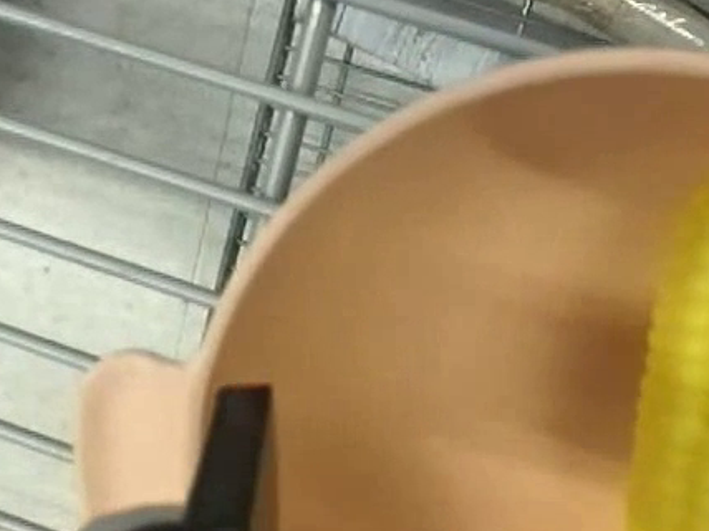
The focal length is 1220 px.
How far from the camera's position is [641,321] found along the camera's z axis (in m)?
0.194

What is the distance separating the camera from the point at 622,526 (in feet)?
0.666

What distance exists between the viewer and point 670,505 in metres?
0.177

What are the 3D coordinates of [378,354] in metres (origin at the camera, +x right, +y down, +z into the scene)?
(0.004, 0.014, 0.195)

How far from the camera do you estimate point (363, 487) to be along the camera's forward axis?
0.652 feet

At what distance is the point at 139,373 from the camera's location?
178 millimetres

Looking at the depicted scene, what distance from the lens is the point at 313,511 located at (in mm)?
195

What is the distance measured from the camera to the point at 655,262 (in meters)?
0.188

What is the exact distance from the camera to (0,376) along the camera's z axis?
3.513 ft

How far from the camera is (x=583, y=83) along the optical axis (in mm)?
156

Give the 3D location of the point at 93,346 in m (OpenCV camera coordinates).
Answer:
(-0.215, 0.068, 1.011)

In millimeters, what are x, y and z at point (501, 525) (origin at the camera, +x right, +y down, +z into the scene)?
(25, 44, 204)
